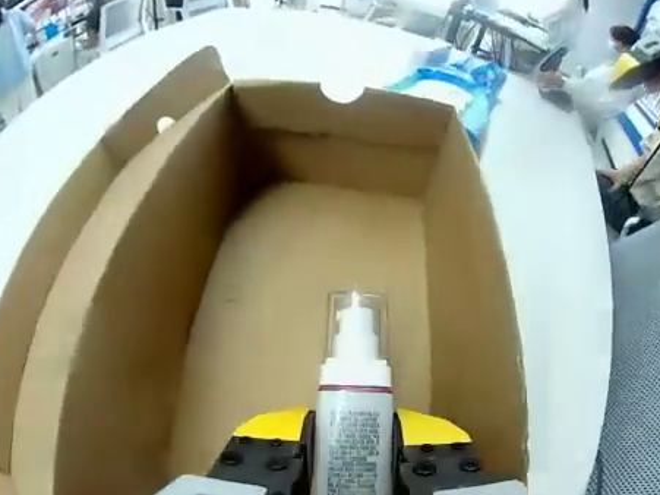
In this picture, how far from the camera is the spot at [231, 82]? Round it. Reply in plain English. Seen from the camera, the spot at [231, 82] lies at a depth of 0.18 m.
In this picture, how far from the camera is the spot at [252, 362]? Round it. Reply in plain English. Seen from the camera, the spot at [252, 362] lies at a depth of 0.16 m.
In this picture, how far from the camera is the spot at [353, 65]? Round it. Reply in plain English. Seen from the camera, the spot at [353, 65] lies at a depth of 0.43 m.
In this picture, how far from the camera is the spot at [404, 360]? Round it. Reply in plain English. Seen from the camera, the spot at [404, 360] lies at a depth of 0.17 m.
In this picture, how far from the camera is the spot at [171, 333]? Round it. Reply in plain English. Seen from the camera, the spot at [171, 333] lies at a depth of 0.15 m.
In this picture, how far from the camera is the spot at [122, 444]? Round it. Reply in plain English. Seen from the camera, the spot at [122, 444] lies at a depth of 0.10 m.
